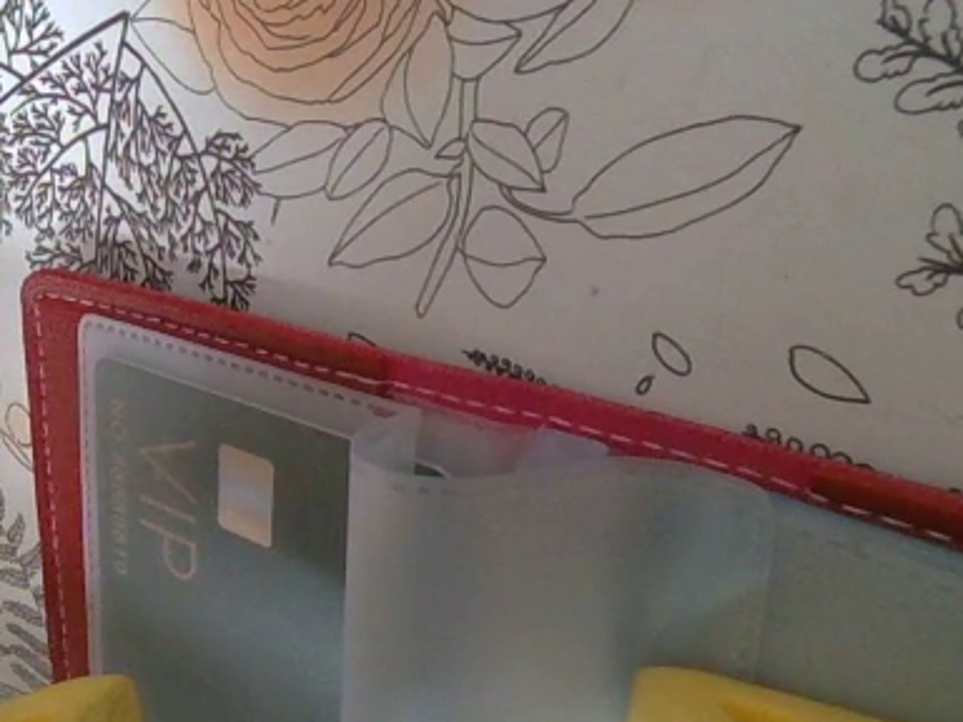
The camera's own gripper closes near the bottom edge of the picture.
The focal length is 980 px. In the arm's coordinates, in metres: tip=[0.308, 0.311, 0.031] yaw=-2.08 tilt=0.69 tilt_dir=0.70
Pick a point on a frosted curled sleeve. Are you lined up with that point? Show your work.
Frosted curled sleeve: pixel (485, 695)
Going straight down, the gripper lands at: (426, 688)
Error right in the picture ~ 0.005 m
Error up in the picture ~ -0.001 m
Picture right, in the arm's axes = (cos(yaw), sin(yaw)) = (cos(-2.08), sin(-2.08)) = (-0.487, -0.873)
Picture up, in the arm's axes = (-sin(yaw), cos(yaw)) = (0.873, -0.487)
Move = error right * picture right + error up * picture up = 0.005 * (-0.487, -0.873) + (-0.001) * (0.873, -0.487) = (-0.003, -0.004) m
New position = tip + move = (0.308, 0.311) + (-0.003, -0.004) = (0.305, 0.307) m
Length of the move = sqrt((-0.003)**2 + (-0.004)**2) = 0.005 m
Lined up (within 0.02 m)? 0.005 < 0.02, so yes
